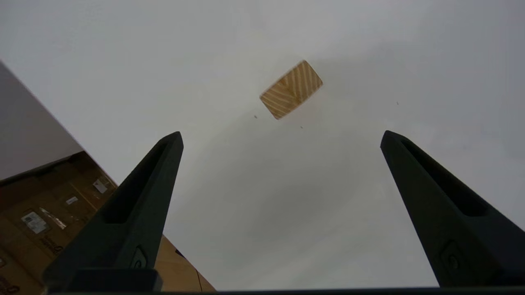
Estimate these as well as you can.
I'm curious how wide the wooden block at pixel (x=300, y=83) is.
2.4 centimeters.
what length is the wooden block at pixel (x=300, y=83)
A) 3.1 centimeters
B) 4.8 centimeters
B)
